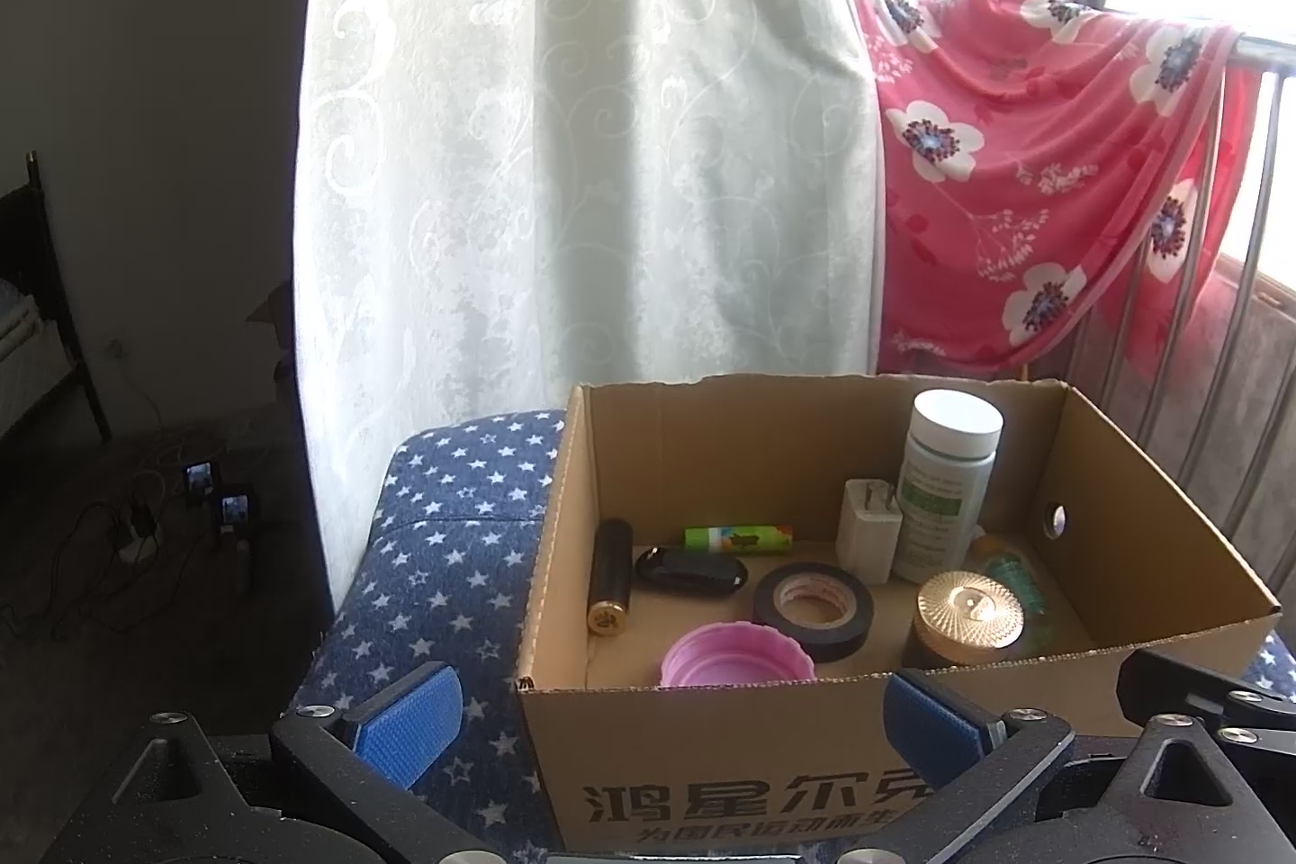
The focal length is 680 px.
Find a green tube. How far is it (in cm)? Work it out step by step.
Location: (739, 538)
Opposite edges: (682, 539), (792, 539)
Span in pixels = 792 - 682 = 110 px
True span: about 6.4 cm
Depth = focal length * true span / span in pixels = 680 * 6.4 / 110 = 39.6 cm
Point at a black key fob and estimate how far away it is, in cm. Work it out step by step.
Location: (691, 570)
Opposite edges: (635, 563), (746, 582)
Span in pixels = sqrt((746 - 635)^2 + (582 - 563)^2) = 113 px
True span: about 6.3 cm
Depth = focal length * true span / span in pixels = 680 * 6.3 / 113 = 37.9 cm
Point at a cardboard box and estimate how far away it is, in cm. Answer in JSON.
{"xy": [716, 786], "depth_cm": 22.2}
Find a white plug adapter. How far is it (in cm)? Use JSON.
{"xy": [869, 529], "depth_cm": 35.3}
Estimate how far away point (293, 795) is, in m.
0.077
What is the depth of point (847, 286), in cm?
103.2
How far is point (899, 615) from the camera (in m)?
0.357
